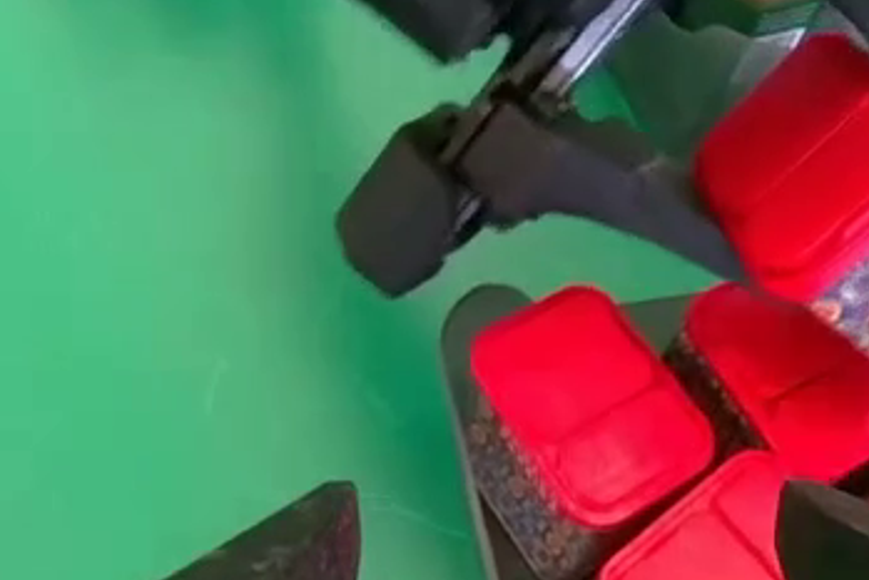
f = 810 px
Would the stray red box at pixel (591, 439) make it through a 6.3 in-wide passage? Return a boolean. True
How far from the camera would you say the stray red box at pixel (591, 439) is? Approximately 9 in.
